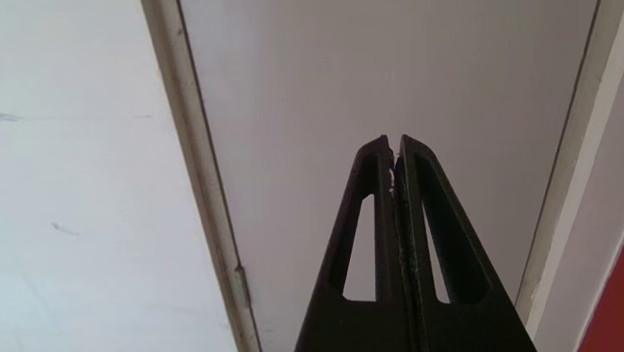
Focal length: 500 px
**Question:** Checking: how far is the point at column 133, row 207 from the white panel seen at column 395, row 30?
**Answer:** about 19.2 in

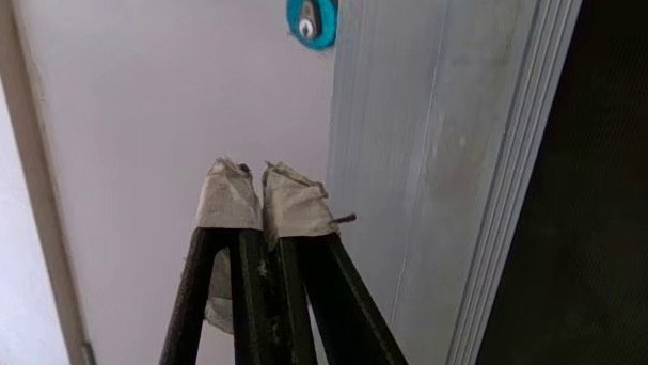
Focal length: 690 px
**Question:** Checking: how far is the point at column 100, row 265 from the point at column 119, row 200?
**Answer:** about 6.7 in

